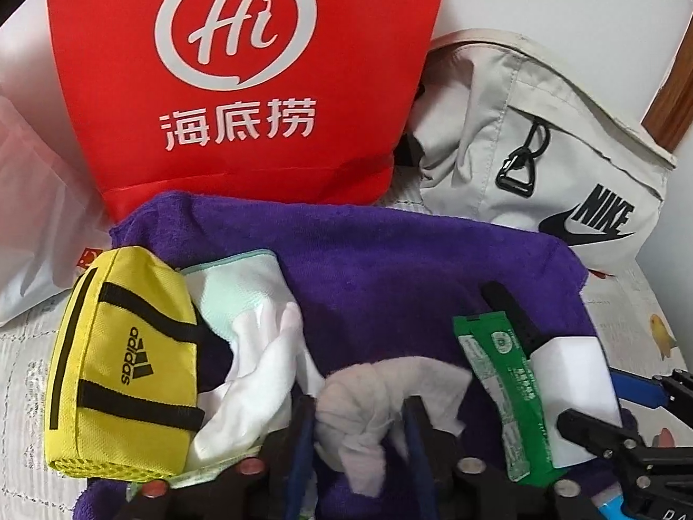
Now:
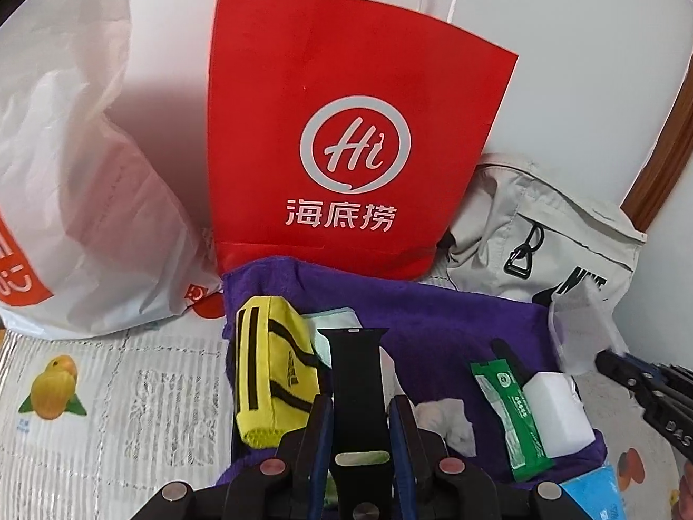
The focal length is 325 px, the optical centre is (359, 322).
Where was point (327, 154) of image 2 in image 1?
[193, 42]
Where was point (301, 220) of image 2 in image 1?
[184, 140]
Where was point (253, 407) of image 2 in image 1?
[53, 426]
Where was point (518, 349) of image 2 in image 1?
[523, 297]
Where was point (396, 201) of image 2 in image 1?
[313, 90]
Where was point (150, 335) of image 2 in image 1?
[46, 317]
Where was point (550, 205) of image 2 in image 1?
[556, 96]
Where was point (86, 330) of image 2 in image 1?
out of view
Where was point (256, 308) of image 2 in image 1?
[94, 269]
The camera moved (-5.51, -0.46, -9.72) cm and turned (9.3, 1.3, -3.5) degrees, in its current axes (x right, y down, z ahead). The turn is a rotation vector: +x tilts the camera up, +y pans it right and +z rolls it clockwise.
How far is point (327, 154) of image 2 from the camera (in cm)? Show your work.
Same point in image 1: (193, 42)
Lens distortion: too large to triangulate
Estimated depth ≈ 22.2 cm
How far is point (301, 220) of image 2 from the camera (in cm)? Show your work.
Same point in image 1: (184, 140)
Lens distortion: too large to triangulate
Estimated depth ≈ 26.7 cm
